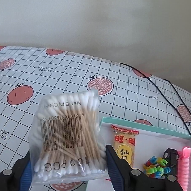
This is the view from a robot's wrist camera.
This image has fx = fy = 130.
Between the spot at pixel [102, 99] and the small black blocky toy near [171, 156], the one closer to the camera is the small black blocky toy near [171, 156].
The direct distance between the spot at pixel [75, 17] and the small black blocky toy near [171, 156] works out to 480 mm.
Looking through the camera, the spot at pixel [72, 10] is about 376 mm away.
The depth of the spot at pixel [9, 45] is 533 mm.
The camera is separated from the spot at pixel [161, 119] by 281 mm.
Seen from the camera, of the spot at pixel [154, 169] and the spot at pixel [75, 17] the further one is the spot at pixel [75, 17].
The spot at pixel [94, 157] sits 93 mm from the camera.
